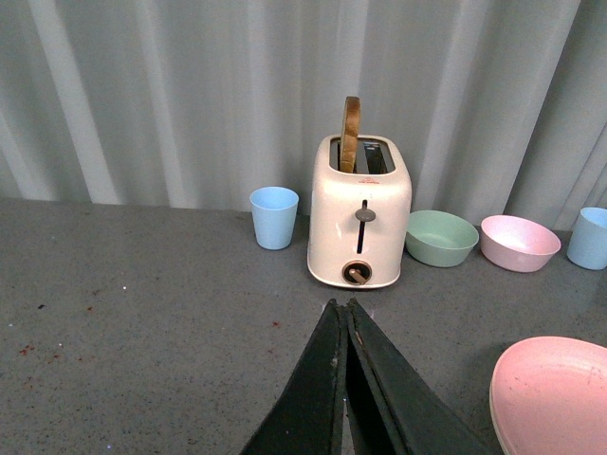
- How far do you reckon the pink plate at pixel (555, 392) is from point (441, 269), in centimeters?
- 23.7cm
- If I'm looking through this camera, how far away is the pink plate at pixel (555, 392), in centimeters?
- 40.5cm
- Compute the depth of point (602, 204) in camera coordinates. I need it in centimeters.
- 68.3cm
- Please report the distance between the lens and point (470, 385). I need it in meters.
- 0.417m
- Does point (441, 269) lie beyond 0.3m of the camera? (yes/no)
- yes
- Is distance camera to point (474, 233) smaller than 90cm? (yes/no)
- yes
